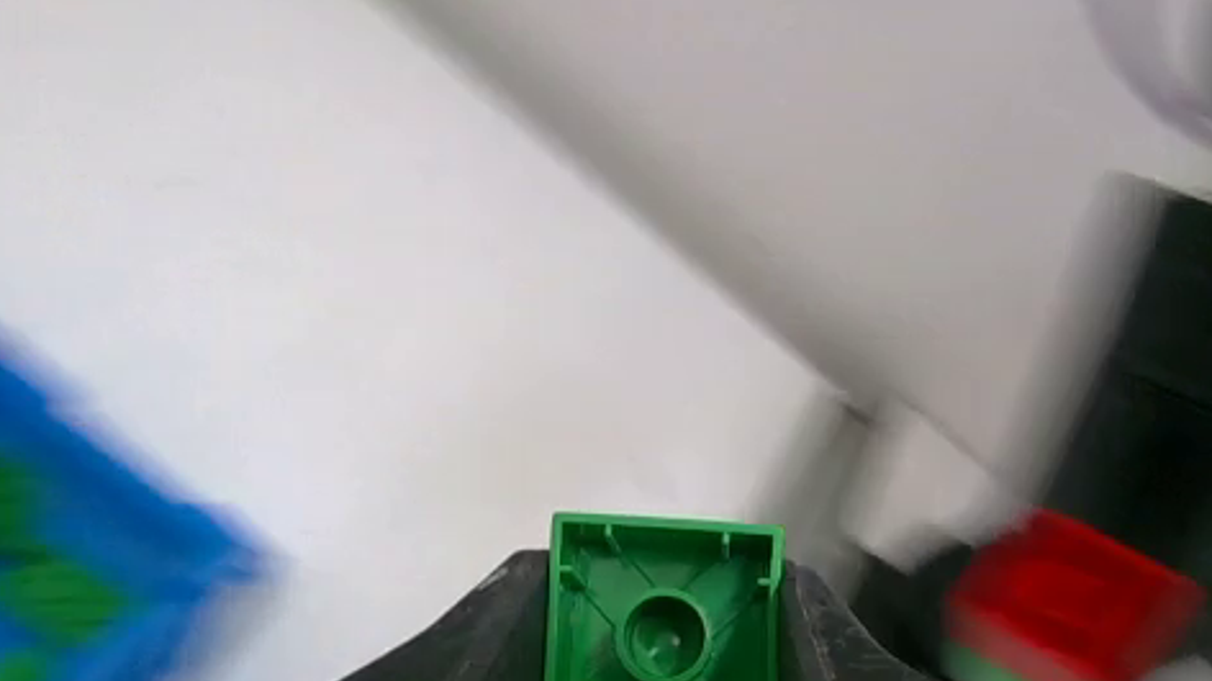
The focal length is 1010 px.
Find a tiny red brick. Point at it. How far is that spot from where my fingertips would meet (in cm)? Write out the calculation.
Where the fingertips would meet: at (662, 585), depth ~ 14.9 cm
Tiny red brick: at (1054, 602), depth ~ 22.8 cm
Forward = object depth - fingertip depth = 22.8 - 14.9 = 7.9 cm
Right of the fingertips ~ 8.5 cm
Down from the fingertips ~ 1.3 cm
Total distance = sqrt(forward**2 + right**2 + down**2) = sqrt(7.9**2 + 8.5**2 + 1.3**2) = 11.7 cm
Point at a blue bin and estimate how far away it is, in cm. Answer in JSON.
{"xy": [152, 546], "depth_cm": 43.7}
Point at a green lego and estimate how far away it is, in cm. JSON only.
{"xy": [661, 661], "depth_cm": 14.1}
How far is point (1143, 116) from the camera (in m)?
0.671
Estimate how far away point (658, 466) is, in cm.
65.1
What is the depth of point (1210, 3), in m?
0.621
